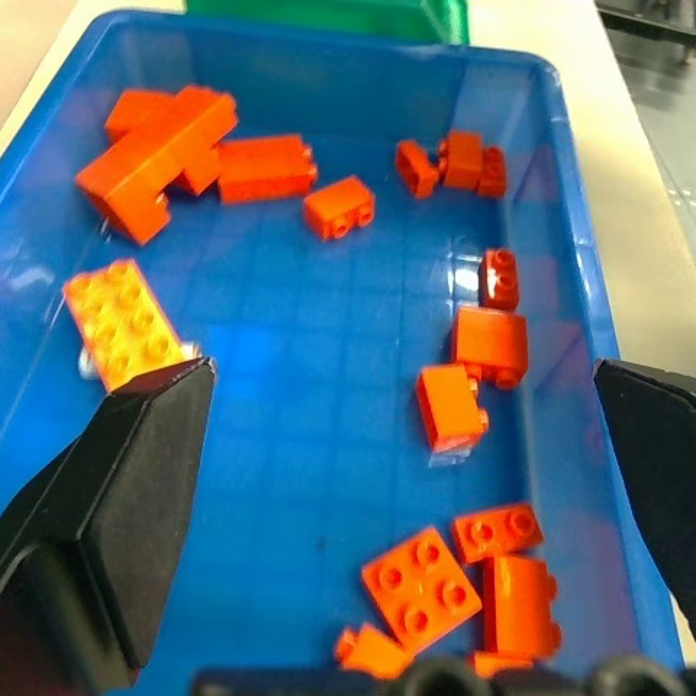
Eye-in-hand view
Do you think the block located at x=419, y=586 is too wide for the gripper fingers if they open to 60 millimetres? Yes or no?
no

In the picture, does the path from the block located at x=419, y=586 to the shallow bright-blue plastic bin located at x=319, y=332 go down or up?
up

